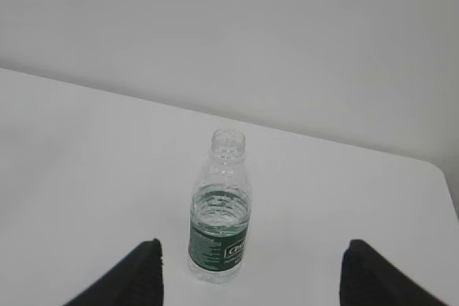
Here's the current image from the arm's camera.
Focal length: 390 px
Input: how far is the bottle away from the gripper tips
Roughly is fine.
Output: 235 mm, roughly.
